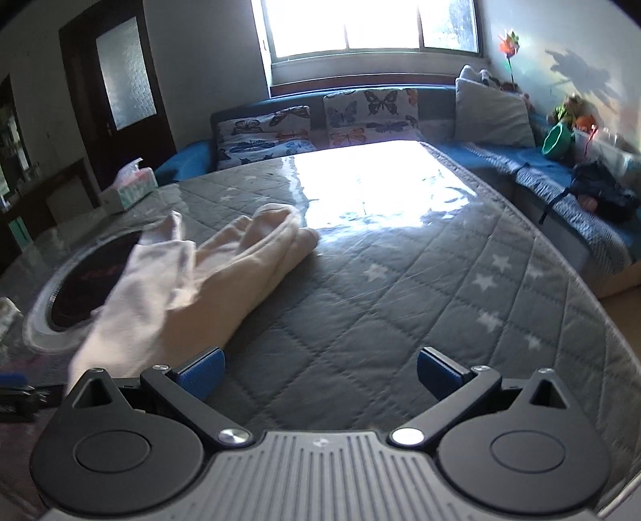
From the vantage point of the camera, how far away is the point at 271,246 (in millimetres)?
236

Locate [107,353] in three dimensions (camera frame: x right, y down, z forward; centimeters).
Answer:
(-15.3, 5.5, 16.8)

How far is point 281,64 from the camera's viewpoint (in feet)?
6.872

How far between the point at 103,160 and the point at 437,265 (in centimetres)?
285.6

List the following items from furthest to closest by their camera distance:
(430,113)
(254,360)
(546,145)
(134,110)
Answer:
(134,110), (430,113), (546,145), (254,360)

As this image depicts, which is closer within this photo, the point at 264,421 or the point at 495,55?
the point at 264,421

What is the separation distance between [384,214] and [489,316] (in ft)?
0.613

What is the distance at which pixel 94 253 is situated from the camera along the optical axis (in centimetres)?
41.8

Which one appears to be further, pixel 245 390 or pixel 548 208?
pixel 548 208

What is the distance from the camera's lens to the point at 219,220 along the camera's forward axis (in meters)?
0.406

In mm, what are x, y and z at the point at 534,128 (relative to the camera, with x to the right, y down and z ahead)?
(1558, -1082, 1549)

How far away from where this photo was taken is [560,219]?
1.003 meters

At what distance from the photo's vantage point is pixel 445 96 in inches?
65.23

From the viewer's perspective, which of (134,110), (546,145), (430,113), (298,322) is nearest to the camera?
(298,322)

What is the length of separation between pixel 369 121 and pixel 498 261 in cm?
173.2

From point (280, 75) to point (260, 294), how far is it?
2.624m

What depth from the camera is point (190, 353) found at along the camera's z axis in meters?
0.174

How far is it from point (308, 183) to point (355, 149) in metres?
0.196

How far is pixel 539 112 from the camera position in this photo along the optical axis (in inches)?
64.15

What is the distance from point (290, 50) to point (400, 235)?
107.67 inches

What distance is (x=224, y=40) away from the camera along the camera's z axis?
1.481 m

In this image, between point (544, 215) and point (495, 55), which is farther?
point (495, 55)

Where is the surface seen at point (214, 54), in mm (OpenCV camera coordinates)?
(-738, -1542, 1536)
